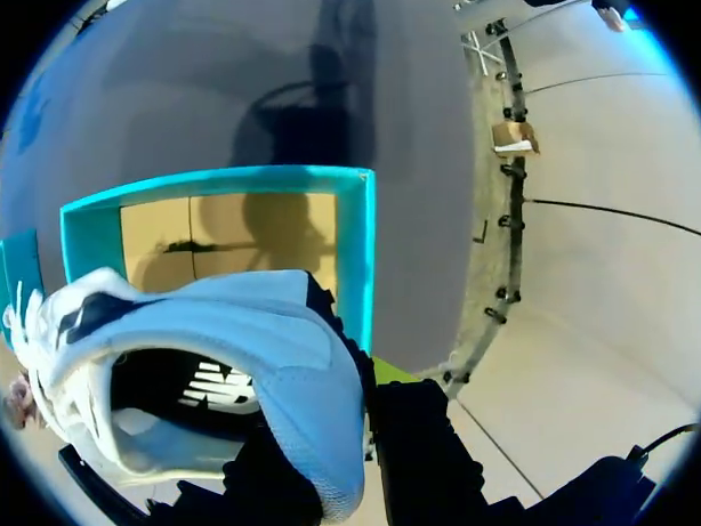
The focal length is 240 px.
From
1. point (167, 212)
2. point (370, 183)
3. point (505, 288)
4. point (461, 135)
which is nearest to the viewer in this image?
point (370, 183)

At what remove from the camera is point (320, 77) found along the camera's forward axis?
0.906 feet

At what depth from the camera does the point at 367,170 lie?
18.6 cm

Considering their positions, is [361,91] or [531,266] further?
[531,266]

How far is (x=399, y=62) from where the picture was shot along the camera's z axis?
11.43 inches

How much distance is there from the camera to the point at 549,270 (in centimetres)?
106.6

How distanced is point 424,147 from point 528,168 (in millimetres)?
1329

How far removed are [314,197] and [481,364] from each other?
5.642 feet

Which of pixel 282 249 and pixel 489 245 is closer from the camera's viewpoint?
pixel 282 249

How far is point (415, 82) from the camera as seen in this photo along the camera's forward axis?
30.5cm

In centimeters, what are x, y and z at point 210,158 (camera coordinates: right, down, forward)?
(-19.5, -14.7, 27.3)

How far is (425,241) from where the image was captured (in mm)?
370

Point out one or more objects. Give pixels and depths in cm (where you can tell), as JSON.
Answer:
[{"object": "shoe", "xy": [220, 358]}, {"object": "shoebox", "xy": [220, 220], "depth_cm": 29.2}]

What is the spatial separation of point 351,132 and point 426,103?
14.5 cm

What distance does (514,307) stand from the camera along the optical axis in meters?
1.356

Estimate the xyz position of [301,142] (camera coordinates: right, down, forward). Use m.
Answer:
(-0.067, -0.166, 0.297)

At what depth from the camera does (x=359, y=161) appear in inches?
12.60

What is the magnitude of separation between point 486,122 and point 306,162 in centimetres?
143.8
